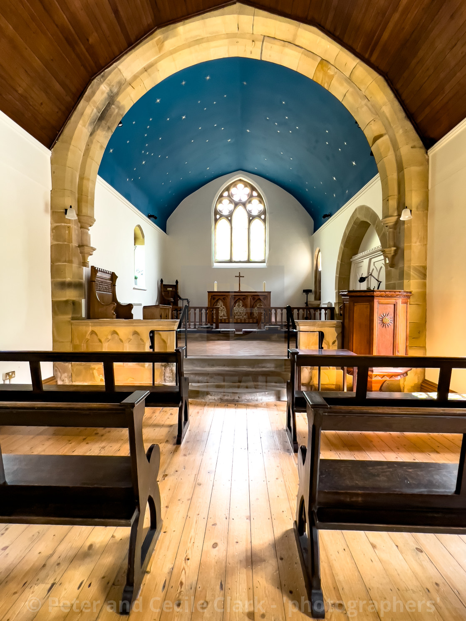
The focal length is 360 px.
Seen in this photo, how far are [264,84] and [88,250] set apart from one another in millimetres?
4378

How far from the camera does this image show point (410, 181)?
4.53 metres

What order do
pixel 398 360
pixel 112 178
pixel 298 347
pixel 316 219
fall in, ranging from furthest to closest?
pixel 316 219 → pixel 112 178 → pixel 298 347 → pixel 398 360

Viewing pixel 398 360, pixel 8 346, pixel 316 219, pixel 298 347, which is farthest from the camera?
pixel 316 219

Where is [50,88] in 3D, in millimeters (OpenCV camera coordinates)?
(-2119, -2577, 4203)

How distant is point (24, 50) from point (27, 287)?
2.46m

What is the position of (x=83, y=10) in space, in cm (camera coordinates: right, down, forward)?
(-155, -312, 377)

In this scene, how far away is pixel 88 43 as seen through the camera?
13.7 ft

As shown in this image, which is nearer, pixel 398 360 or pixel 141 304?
pixel 398 360

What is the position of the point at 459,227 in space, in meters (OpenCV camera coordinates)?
(2.42, -0.88, 3.88)

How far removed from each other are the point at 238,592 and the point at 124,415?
2.74ft

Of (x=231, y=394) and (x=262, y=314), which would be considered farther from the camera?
(x=262, y=314)

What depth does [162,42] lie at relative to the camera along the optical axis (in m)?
4.78

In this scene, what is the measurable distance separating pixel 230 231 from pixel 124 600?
36.2 feet

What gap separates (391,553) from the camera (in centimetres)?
166

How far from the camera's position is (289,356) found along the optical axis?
3.28m

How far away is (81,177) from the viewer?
5000mm

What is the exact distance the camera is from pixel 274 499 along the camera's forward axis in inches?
82.9

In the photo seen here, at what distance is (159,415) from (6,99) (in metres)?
3.63

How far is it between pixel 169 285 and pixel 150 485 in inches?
372

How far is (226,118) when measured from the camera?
25.7ft

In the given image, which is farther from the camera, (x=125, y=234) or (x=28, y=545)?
(x=125, y=234)

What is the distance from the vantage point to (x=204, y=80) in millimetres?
6312
